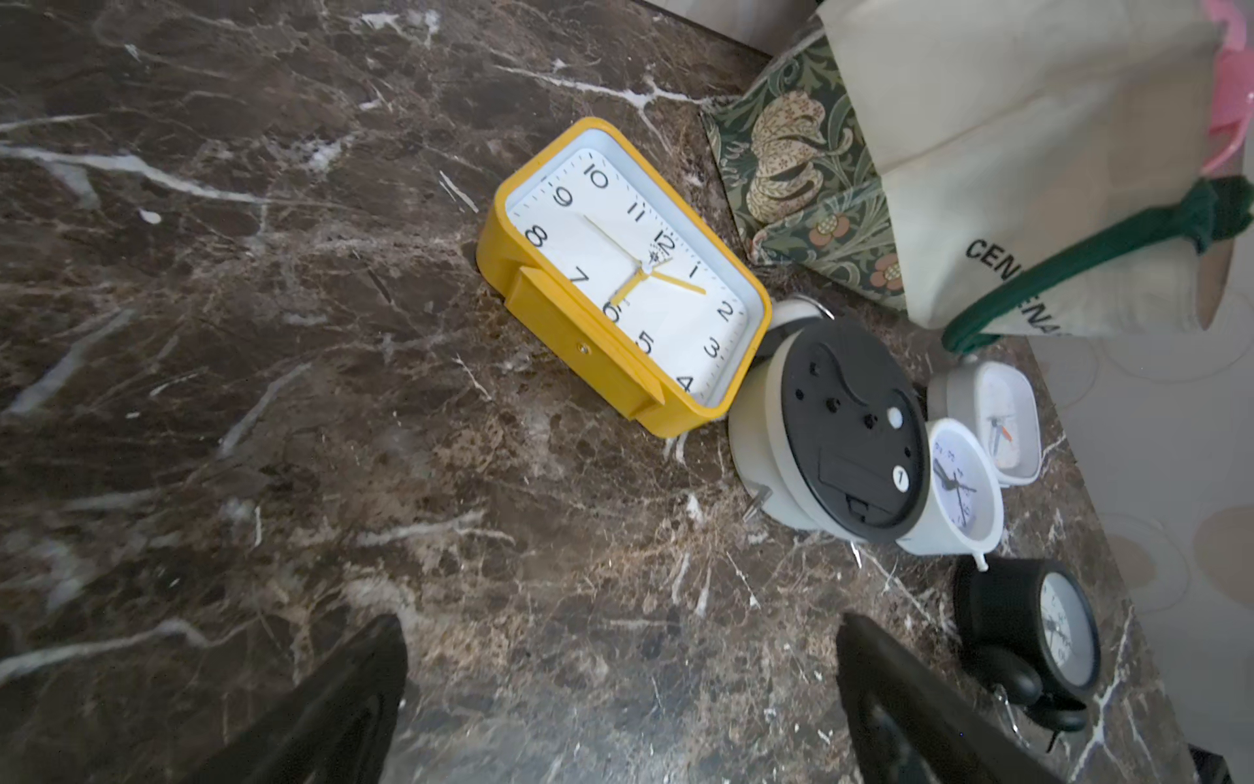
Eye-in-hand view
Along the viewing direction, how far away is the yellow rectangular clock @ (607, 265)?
22.5 cm
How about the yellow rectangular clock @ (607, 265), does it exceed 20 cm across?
no
